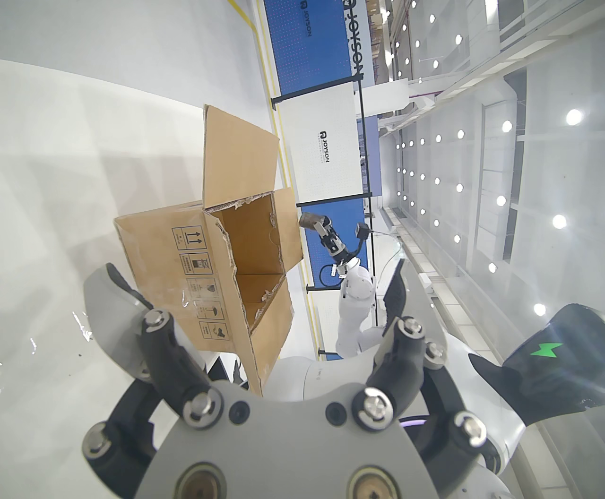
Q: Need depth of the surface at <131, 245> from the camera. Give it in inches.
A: 13.3 in
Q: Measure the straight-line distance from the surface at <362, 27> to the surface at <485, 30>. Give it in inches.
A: 129.5 in
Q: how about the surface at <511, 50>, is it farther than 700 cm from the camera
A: no
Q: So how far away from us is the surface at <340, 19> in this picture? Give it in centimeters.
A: 238.3 cm
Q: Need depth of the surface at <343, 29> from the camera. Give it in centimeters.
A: 241.6 cm
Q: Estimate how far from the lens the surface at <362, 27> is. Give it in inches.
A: 99.5 in
